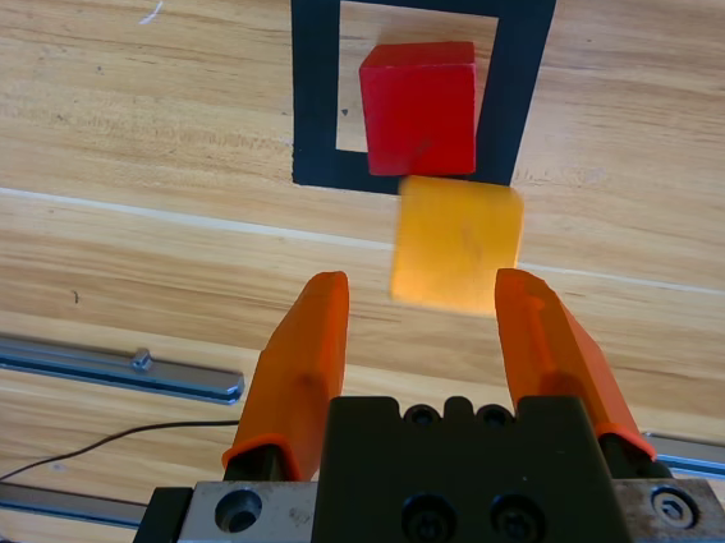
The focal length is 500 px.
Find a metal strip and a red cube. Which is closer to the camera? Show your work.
Metal strip: pixel (90, 364), depth: about 32.0 cm
Red cube: pixel (417, 86), depth: about 16.9 cm
Compare the depths: 16.9 < 32.0
Answer: red cube
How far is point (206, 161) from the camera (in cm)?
24.2
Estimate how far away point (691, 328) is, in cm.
26.7
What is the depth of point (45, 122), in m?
0.24
